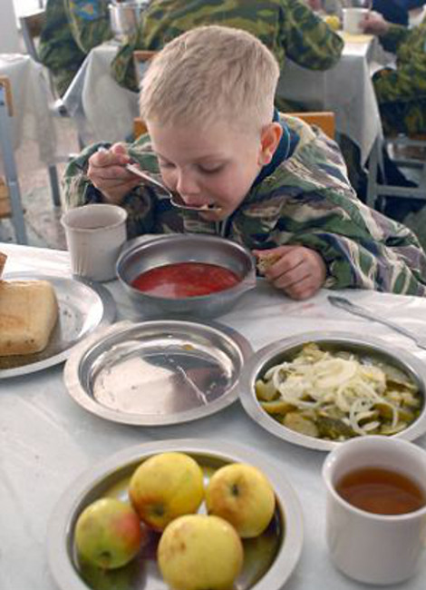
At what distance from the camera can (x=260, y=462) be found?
642mm

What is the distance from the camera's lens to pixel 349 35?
9.37 ft

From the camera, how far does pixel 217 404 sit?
2.45 ft

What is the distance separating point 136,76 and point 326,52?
0.71 metres

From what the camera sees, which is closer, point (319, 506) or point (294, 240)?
point (319, 506)

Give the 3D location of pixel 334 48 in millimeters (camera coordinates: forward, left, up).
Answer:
(2332, -425, 864)

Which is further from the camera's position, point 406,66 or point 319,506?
point 406,66

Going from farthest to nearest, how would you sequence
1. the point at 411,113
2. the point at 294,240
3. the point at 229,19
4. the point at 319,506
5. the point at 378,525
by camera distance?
the point at 411,113
the point at 229,19
the point at 294,240
the point at 319,506
the point at 378,525

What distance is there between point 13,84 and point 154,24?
2.57 feet

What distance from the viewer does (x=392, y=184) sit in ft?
9.31

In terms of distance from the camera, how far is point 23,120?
2881 mm

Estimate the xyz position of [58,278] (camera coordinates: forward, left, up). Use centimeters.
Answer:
(106, 25, 3)

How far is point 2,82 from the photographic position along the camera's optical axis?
7.23 ft

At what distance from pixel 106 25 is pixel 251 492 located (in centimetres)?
271

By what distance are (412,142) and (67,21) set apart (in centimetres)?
165

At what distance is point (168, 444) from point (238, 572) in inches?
6.9

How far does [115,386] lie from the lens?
2.69 feet

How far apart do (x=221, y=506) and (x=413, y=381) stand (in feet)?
1.06

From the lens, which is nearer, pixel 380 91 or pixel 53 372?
pixel 53 372

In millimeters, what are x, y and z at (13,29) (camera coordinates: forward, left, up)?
(5129, 1543, 2047)

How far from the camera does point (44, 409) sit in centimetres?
77

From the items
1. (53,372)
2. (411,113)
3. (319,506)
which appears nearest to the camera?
(319,506)

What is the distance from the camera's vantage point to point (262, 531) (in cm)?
57
